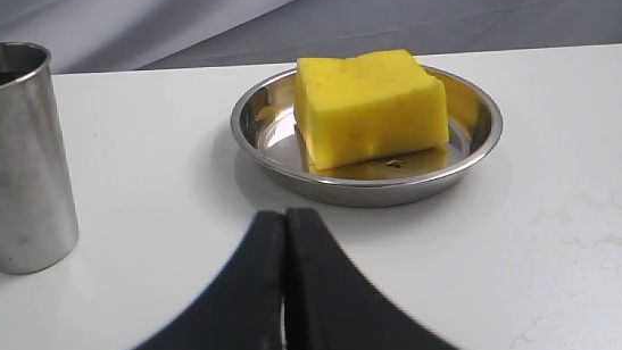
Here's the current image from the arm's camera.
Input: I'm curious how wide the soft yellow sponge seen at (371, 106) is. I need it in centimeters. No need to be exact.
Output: 14 cm
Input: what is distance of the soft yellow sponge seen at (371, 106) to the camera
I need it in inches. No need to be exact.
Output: 18 in
